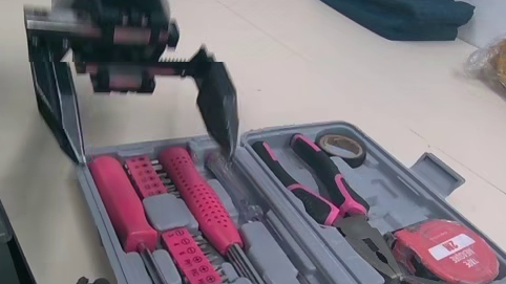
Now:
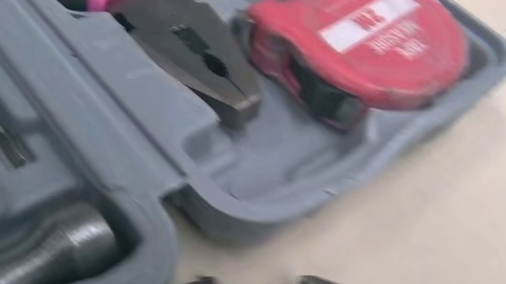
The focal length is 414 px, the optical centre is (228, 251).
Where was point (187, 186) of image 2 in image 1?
out of view
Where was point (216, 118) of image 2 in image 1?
[384, 281]
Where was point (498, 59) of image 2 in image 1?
out of view
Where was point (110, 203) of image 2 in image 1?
out of view
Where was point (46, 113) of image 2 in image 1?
[321, 269]
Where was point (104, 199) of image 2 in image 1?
out of view
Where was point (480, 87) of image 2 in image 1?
out of view
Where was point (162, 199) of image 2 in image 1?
out of view
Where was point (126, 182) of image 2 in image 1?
out of view
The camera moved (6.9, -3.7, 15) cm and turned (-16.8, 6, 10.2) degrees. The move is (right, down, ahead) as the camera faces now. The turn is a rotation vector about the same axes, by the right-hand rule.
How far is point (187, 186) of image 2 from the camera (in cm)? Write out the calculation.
Same point in image 1: out of view, so can't triangulate
Depth ~ 9.5 cm
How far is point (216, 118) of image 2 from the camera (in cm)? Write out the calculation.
Same point in image 1: (384, 281)
Lens distortion: small
Without the rotation = (384, 281) rotated by (16.8, -6, -10.2) degrees = (332, 135)
Parallax in x = 332 - 216 = 116 px
Pixels from centre = 332 - 228 = 104 px
Depth = (focal length * move right - pixels from centre * move ahead) / parallax = (414 * 6.9 - 104 * 15) / 116 = (2856.6 - 1560) / 116 = 1296.6 / 116 = 11.2 cm
